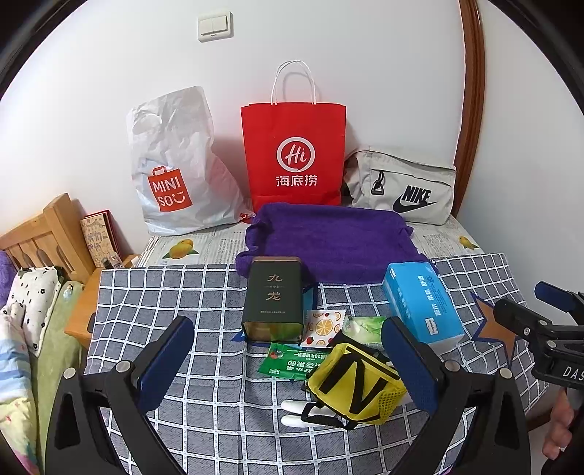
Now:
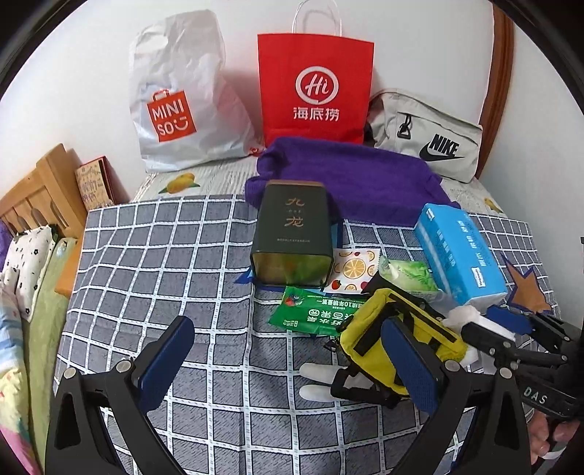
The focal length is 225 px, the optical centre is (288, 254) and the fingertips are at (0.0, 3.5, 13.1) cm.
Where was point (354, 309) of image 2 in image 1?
[322, 360]
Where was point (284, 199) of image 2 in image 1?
[266, 275]
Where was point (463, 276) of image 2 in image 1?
[416, 327]
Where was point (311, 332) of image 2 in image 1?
[289, 378]
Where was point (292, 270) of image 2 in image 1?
[275, 331]
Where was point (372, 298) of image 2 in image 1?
[332, 351]
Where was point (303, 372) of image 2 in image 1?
[284, 406]
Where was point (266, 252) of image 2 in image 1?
[252, 321]
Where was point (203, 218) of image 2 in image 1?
[203, 286]
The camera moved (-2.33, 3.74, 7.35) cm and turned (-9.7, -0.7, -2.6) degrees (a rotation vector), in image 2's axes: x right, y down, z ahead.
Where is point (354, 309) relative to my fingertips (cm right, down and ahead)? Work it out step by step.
In image 1: (322, 360)
Lens distortion: small
Without the rotation = (322, 360) rotated by (9.7, 0.7, 2.6) degrees = (319, 318)
Parallax in x = 319 - 354 = -35 px
Pixels from centre = 319 - 288 = 31 px
Depth = (focal length * move right - pixels from centre * move ahead) / parallax = (225 * (-2.33) - 31 * 7.35) / (-35) = (-524.25 - 227.85) / (-35) = -752.1 / (-35) = 21.5 cm
Right of the camera: about 6.7 cm
Down from the camera: about 5.6 cm
From the fingertips = (right, down, depth) - fingertips = (6.7, 5.6, 21.5) - (0.0, 3.5, 13.1) = (6.7, 2.1, 8.4) cm
Between the fingers? no
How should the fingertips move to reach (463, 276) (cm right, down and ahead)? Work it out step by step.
In image 1: (416, 327)
Lens distortion: too large to triangulate
Depth: about 19.6 cm
Right of the camera: about 19.8 cm
Down from the camera: about 2.5 cm
From the fingertips = (right, down, depth) - fingertips = (19.8, 2.5, 19.6) - (0.0, 3.5, 13.1) = (19.8, -1.0, 6.5) cm
Between the fingers? no
